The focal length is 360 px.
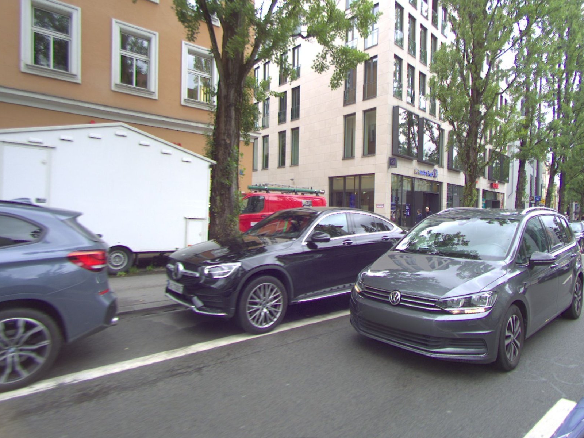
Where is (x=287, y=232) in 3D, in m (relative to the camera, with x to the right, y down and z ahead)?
(-0.06, 0.20, 5.60)

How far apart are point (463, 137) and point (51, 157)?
1973cm

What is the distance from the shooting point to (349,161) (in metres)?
26.0

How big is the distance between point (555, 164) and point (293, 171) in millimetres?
22956

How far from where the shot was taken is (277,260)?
15.6 feet

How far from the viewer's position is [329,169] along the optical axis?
27730 millimetres

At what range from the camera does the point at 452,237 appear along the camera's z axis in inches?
224

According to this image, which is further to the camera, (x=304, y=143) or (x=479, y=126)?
(x=304, y=143)

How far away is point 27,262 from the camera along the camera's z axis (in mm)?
3237

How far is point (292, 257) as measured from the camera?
16.0ft

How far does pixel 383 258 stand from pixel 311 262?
1073 mm

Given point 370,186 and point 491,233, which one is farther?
point 370,186

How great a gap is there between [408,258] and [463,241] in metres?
1.60

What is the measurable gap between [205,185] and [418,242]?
18.3 ft

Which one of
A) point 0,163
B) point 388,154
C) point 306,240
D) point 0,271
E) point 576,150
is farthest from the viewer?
point 576,150

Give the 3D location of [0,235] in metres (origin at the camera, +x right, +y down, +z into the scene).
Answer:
(-2.48, 0.14, 3.20)

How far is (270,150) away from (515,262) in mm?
31280

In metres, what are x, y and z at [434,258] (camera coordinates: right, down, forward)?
(1.64, 0.44, 4.10)

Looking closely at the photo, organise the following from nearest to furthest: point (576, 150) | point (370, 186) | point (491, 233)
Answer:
1. point (491, 233)
2. point (576, 150)
3. point (370, 186)

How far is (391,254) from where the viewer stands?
4.72 m

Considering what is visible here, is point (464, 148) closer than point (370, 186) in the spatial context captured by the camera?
Yes

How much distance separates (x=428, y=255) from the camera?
4185 mm

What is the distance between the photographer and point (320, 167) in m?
28.5
